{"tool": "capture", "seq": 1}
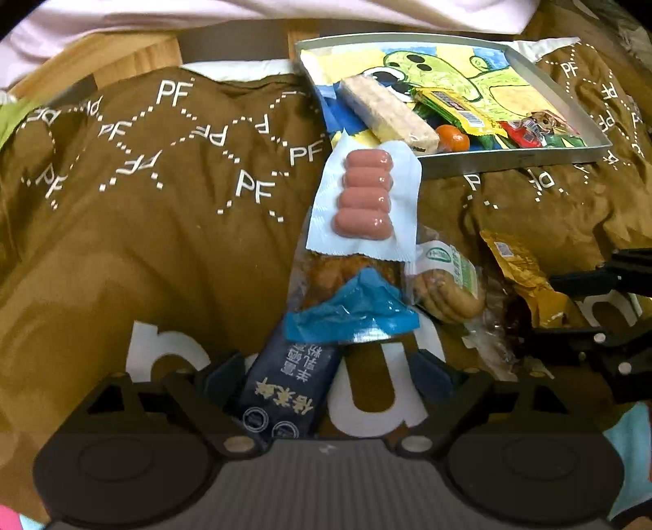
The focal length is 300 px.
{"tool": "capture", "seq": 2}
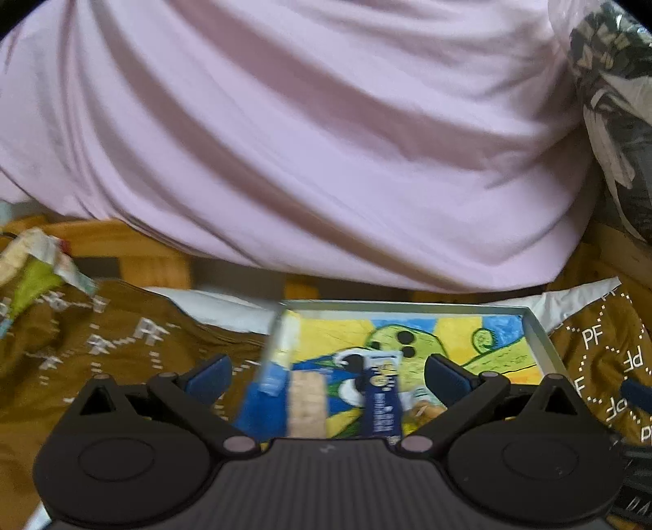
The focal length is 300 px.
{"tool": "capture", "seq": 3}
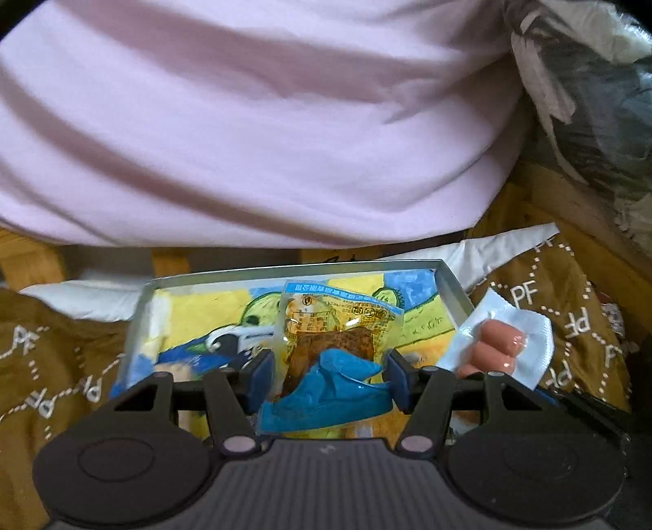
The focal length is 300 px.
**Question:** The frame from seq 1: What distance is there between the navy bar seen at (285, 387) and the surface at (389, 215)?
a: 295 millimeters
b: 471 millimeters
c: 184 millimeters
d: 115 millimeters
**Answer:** d

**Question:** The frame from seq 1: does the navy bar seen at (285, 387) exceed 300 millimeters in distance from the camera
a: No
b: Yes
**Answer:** a

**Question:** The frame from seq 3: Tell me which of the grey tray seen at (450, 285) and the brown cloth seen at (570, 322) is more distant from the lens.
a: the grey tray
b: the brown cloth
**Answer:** a

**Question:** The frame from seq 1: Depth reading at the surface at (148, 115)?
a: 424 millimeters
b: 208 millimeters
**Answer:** b

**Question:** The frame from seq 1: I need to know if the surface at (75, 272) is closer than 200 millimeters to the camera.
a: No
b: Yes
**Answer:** b

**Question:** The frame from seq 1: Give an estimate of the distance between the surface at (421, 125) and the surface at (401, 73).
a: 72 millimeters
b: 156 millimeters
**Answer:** b

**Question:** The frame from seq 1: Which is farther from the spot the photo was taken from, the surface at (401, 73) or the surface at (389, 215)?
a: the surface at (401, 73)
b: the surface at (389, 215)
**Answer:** a

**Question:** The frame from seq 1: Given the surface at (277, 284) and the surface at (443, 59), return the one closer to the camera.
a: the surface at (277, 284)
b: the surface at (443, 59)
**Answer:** a

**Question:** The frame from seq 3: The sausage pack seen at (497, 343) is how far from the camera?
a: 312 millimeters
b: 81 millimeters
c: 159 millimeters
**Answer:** c

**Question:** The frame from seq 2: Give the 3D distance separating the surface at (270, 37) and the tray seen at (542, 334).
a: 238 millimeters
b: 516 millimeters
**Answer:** b

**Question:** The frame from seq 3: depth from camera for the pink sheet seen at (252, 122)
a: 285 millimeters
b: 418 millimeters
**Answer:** a

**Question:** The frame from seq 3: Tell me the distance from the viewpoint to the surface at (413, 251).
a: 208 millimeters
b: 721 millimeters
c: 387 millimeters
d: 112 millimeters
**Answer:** c

